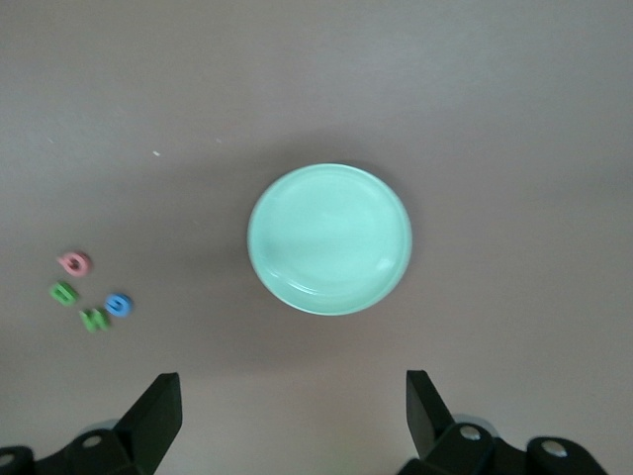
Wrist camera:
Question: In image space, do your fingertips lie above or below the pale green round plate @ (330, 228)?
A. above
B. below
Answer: B.

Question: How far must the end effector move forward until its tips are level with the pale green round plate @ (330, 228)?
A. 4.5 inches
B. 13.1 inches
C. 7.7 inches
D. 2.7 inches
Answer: B.

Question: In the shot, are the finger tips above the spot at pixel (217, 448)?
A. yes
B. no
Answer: A.

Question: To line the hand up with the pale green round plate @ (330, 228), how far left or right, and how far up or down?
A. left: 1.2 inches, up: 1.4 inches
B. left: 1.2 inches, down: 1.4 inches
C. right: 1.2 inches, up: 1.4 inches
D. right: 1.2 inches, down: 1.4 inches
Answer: C.

